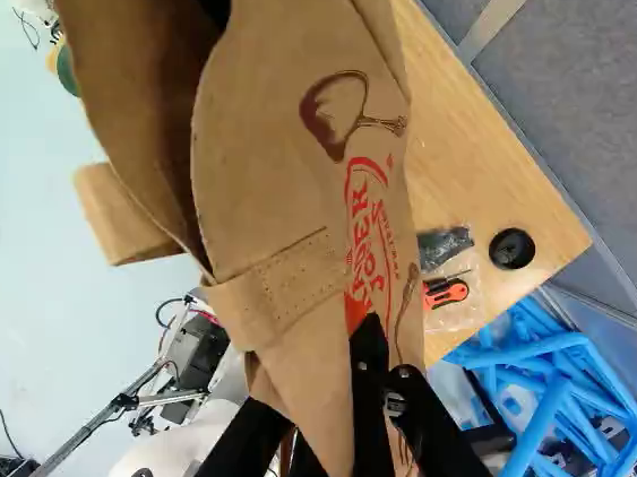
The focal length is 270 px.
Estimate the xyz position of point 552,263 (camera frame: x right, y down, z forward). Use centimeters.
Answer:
(50.6, 5.4, 53.3)

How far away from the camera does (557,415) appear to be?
3.940 feet

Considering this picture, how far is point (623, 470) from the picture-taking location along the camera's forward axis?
977 millimetres

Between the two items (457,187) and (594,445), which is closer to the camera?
(457,187)

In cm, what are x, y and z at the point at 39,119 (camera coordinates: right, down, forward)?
(-129.9, -55.4, 138.4)

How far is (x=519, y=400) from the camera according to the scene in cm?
130.1

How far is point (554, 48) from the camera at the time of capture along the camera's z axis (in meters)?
0.36

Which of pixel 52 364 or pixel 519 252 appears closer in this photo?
pixel 519 252

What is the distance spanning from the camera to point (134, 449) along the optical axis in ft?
1.52

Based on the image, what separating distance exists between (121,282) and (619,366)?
239.6 cm

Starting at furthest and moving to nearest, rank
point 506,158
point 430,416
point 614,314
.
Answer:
1. point 614,314
2. point 506,158
3. point 430,416

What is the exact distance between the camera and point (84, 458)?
67.25 inches

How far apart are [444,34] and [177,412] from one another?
1258 millimetres

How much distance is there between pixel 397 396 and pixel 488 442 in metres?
1.26

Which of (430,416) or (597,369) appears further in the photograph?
(597,369)

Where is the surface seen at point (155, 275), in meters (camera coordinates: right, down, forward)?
(-0.830, 0.193, 1.461)

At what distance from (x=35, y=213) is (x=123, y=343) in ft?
2.57

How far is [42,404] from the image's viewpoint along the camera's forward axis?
1665mm

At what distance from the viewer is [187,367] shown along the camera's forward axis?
90.4 cm

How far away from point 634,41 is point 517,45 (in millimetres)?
173

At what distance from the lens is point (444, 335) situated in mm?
587

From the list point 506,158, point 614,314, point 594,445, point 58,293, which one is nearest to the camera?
point 506,158

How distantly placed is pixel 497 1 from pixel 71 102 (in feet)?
5.57
